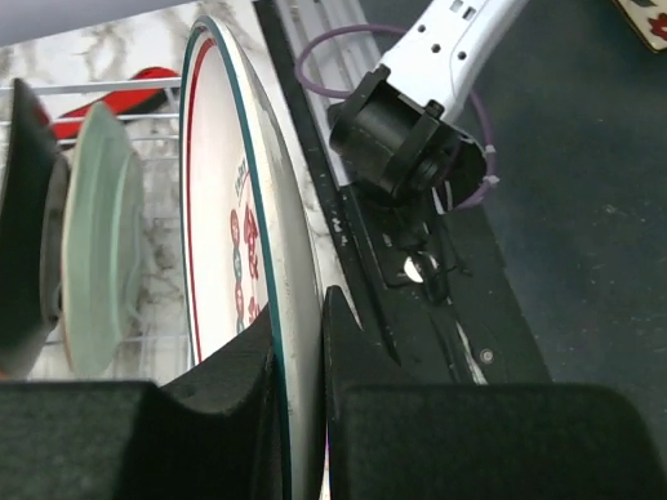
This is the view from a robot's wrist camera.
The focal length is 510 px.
**How far is the surface at [292, 385] from where the picture was taken?**
9.1 centimeters.

**Which sits closer to the camera, the surface at [186, 117] or the surface at [467, 161], in this frame?**
The surface at [186, 117].

**What's the range from the camera to the surface at [90, 68]?**
53.6 centimeters.

